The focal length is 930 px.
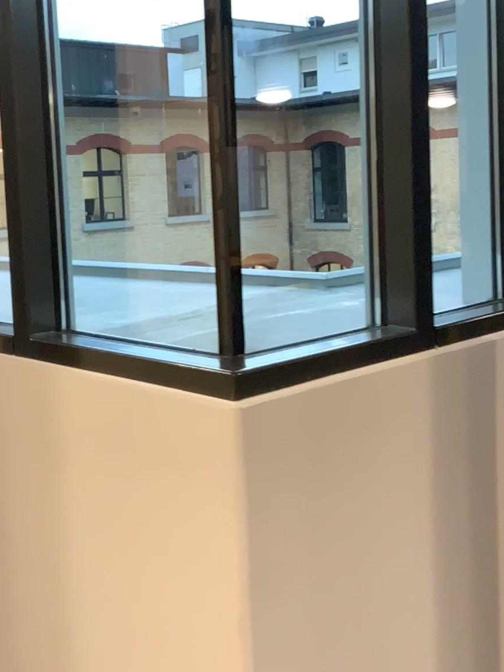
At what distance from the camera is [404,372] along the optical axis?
206 centimetres

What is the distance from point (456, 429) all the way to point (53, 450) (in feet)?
3.10

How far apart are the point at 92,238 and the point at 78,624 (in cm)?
92

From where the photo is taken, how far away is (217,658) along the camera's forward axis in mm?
1856

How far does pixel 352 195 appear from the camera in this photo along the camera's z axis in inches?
86.4

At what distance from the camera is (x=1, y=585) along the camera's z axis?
2452 millimetres

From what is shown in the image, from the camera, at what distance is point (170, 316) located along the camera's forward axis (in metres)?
2.18

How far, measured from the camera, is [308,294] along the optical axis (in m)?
2.63

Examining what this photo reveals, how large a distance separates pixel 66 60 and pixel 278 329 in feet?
3.02

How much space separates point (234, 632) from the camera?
5.97 feet

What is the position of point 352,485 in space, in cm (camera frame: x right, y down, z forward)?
(20, 31, 197)

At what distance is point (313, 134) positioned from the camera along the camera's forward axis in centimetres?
217

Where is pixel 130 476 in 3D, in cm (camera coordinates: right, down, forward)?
(-26, 30, 198)

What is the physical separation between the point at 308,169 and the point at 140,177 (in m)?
0.44

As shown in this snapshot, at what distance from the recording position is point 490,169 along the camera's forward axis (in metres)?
2.54

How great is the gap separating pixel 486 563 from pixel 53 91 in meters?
1.58

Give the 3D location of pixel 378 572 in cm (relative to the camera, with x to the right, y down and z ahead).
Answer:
(27, 50, 207)

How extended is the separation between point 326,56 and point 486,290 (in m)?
0.83
